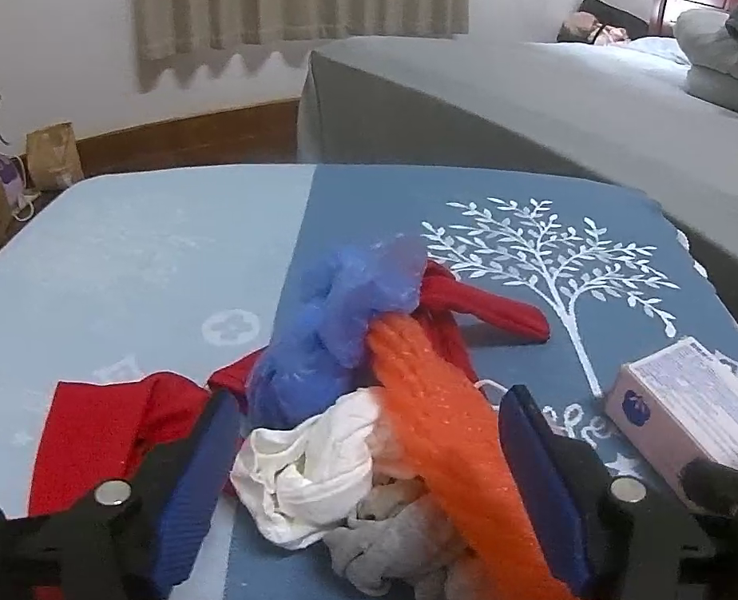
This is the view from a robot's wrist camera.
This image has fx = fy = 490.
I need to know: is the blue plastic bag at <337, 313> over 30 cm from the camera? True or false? False.
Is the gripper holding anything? No, its jaws are open around a pile of cloths, with nothing clearly gripped.
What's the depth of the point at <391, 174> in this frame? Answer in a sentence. The depth is 44.2 cm.
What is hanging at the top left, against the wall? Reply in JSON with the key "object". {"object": "beige curtain"}
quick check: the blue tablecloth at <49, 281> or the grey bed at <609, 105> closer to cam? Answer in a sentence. The closer one is the blue tablecloth.
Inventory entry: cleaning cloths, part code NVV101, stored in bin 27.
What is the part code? NVV101
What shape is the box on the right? It is a rectangular block.
